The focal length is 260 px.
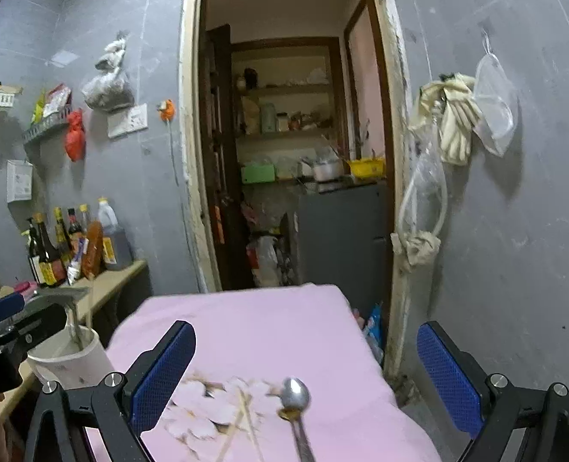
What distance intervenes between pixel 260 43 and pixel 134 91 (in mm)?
1485

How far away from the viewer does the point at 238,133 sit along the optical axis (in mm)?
1948

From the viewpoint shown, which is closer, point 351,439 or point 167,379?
point 167,379

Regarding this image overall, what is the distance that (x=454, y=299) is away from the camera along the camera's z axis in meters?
0.724

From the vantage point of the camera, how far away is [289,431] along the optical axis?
0.234 meters

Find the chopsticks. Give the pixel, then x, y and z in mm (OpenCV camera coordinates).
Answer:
(226, 446), at (-70, 234, 212)

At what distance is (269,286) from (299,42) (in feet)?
6.384

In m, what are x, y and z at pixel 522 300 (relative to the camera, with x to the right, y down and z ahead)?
(0.555, 0.154, 0.410)

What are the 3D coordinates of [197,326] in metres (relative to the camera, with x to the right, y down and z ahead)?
(-0.164, 0.173, 0.447)

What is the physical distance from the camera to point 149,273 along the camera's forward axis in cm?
87.9

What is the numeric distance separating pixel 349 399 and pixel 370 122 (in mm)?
1589

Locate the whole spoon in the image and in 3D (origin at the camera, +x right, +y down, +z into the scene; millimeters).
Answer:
(299, 421), at (14, 219, 246)

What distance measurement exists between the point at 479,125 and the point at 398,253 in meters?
0.475

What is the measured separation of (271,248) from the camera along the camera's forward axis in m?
1.821

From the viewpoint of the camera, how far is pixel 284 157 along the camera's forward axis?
2099 mm

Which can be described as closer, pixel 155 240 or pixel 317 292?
pixel 317 292

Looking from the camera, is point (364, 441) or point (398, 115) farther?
point (398, 115)

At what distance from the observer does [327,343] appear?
0.394 meters

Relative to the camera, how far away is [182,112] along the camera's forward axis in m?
0.759
